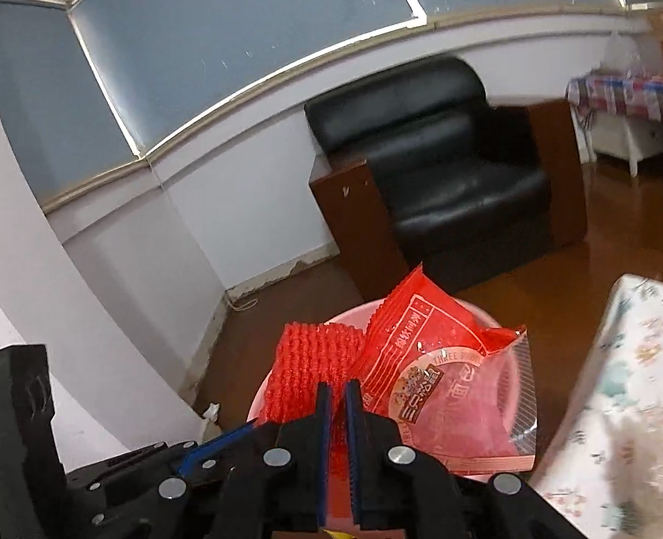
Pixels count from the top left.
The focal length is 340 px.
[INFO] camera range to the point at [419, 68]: 131.7 cm
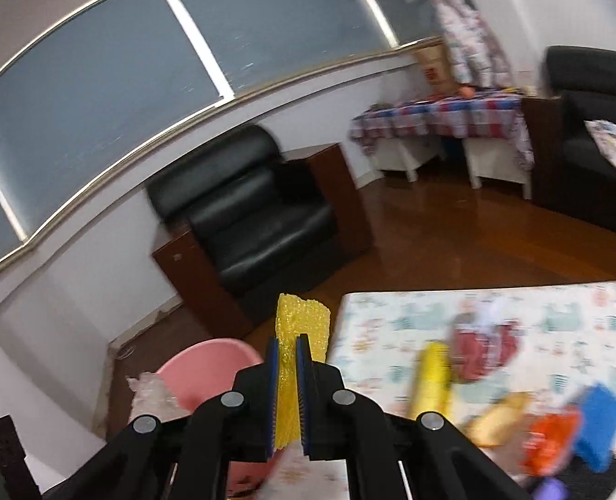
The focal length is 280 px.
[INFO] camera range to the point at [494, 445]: 15.6 cm
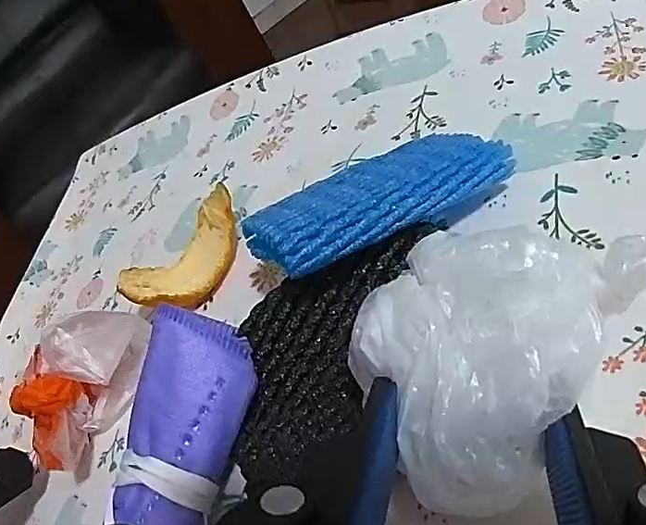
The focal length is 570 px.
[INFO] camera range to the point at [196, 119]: 37.2 cm
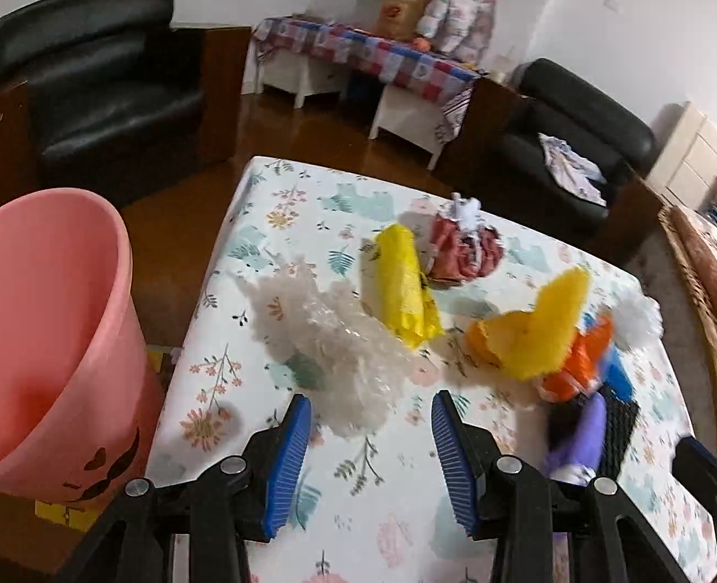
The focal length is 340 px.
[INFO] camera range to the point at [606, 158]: 126.2 cm
